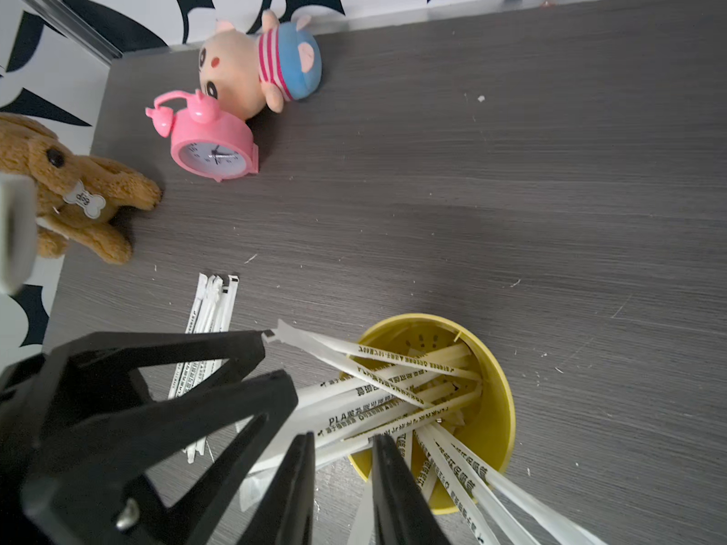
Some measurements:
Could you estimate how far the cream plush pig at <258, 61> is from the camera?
385 mm

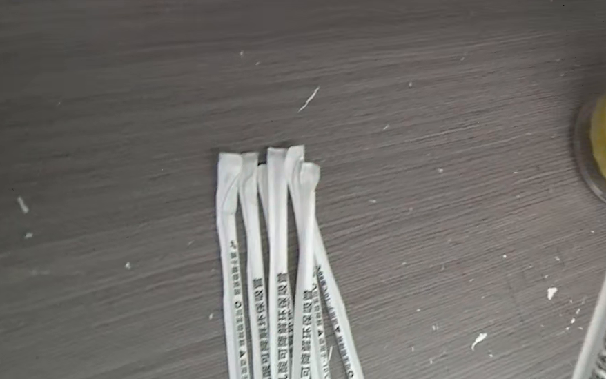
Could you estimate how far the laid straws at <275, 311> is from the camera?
311 mm

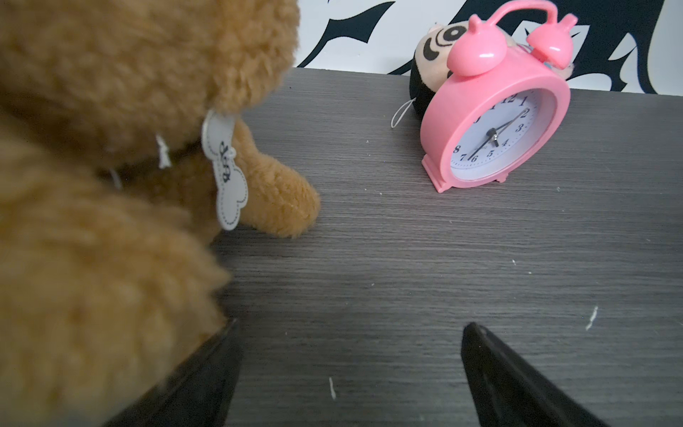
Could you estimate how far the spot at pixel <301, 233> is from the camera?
189 mm

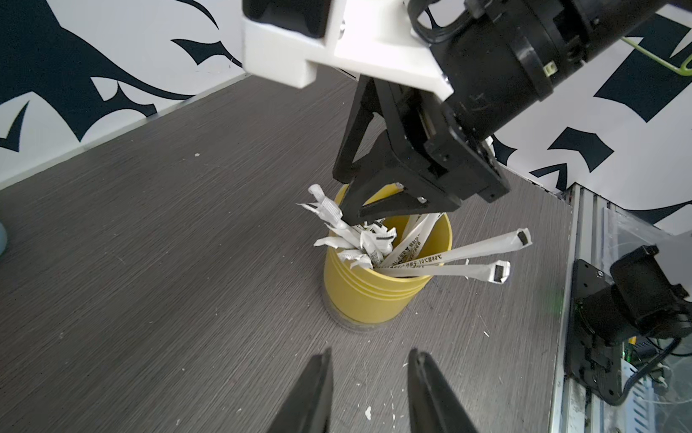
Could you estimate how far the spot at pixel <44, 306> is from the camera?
319 mm

